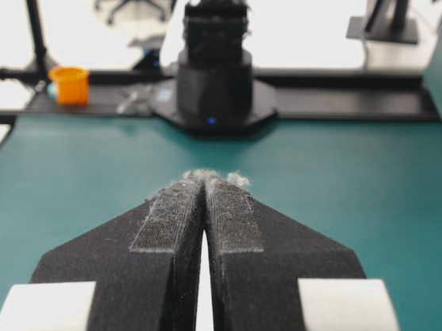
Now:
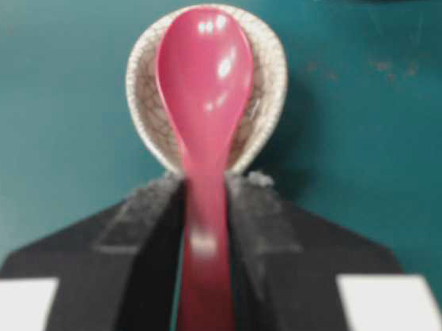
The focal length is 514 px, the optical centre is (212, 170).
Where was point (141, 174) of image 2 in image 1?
out of view
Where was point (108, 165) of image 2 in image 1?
out of view
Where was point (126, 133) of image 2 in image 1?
out of view
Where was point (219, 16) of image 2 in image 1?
out of view
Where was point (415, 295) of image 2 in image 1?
on the gripper
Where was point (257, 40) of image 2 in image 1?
out of view
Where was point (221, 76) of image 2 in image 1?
out of view
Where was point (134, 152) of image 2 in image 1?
out of view
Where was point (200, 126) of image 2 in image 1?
out of view
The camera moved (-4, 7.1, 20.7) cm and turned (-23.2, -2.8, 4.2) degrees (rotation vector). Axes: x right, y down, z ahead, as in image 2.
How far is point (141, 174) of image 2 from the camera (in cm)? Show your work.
Same point in image 1: out of view, so can't triangulate
Estimated depth ≈ 21.1 cm
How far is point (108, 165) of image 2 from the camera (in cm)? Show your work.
Same point in image 1: out of view, so can't triangulate
Estimated depth ≈ 21.5 cm
